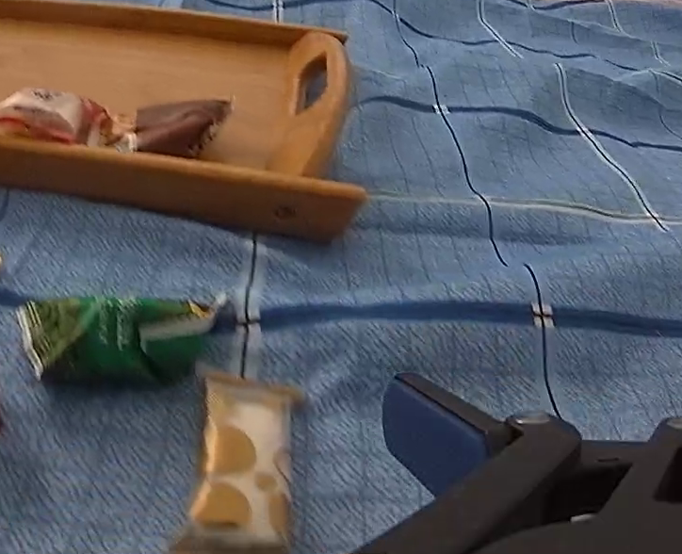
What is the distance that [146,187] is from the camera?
28.0cm

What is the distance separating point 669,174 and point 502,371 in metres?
0.264

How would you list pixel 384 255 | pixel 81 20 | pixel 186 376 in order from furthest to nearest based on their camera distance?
pixel 81 20 > pixel 384 255 > pixel 186 376

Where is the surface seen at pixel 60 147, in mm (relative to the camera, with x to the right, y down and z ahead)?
(-116, -54, 275)

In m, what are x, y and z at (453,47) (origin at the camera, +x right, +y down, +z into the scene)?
(0.098, -0.183, 0.554)

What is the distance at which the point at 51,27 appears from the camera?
1.504 ft

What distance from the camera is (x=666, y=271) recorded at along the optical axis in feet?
0.953

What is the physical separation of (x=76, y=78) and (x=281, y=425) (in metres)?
0.288

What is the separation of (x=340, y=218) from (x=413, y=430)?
0.175 meters

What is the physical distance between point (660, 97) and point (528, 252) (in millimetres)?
303

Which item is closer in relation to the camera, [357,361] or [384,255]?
[357,361]

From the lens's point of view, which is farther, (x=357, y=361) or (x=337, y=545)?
(x=357, y=361)

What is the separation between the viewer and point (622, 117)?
0.497m

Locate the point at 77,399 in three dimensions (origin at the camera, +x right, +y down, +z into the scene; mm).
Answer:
(-77, 38, 198)

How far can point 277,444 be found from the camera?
0.187 metres

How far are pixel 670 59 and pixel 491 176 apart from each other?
46.3cm

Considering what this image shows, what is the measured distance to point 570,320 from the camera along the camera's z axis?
25.8 centimetres

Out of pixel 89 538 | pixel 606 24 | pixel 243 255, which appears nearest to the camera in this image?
pixel 89 538

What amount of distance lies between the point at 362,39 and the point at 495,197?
0.240m

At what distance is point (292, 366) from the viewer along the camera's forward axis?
0.229 meters

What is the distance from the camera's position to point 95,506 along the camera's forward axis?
0.169 meters

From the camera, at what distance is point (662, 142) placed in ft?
1.570

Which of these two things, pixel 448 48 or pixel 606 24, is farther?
pixel 606 24
